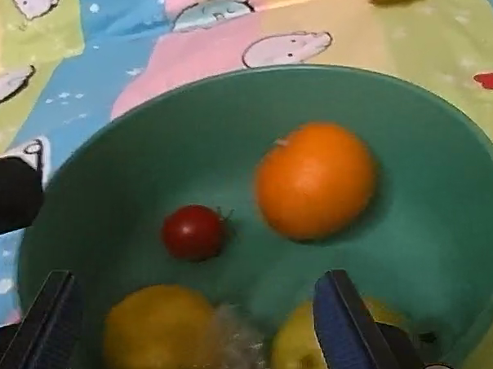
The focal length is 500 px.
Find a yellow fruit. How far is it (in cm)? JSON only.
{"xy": [160, 337], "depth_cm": 19.0}
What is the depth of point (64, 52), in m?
0.644
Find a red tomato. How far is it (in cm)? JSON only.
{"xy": [192, 230], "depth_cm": 26.8}
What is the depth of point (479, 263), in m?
0.184
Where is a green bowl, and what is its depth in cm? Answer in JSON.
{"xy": [437, 241], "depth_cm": 22.6}
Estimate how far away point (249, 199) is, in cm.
28.6
